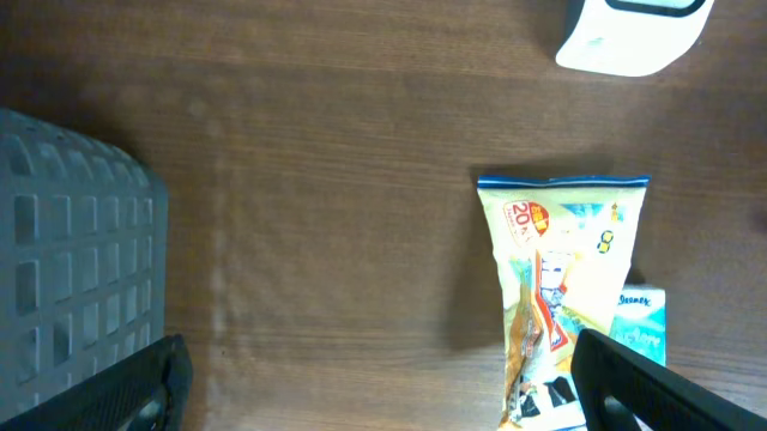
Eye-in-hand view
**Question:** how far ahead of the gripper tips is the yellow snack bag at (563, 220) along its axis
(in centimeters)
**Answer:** 21.6 centimetres ahead.

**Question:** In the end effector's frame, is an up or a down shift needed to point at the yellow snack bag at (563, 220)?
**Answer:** It's down in the gripper's frame.

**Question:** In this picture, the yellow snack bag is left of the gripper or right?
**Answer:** Pretty sure it's right.

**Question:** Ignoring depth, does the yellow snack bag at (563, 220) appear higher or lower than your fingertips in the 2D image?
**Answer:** The yellow snack bag at (563, 220) is higher in the 2D image.

